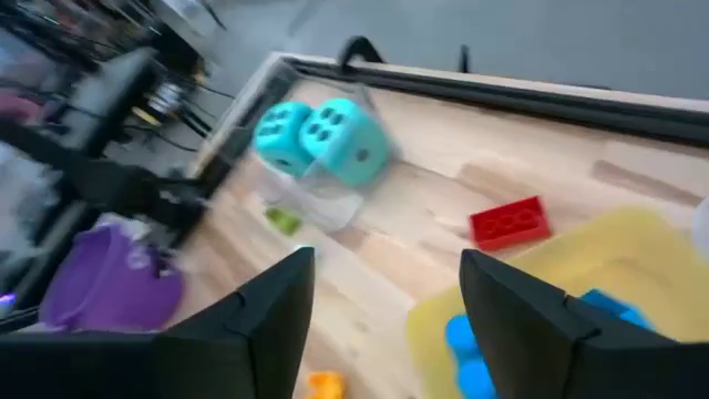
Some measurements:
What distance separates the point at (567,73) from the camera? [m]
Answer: 1.391 metres.
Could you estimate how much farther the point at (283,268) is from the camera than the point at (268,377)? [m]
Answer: 0.020 metres.
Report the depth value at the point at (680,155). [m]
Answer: 0.288 metres.
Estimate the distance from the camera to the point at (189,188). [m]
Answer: 0.677 metres.
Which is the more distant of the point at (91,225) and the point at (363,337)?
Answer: The point at (91,225).
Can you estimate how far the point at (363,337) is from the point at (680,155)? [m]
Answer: 0.319 metres.
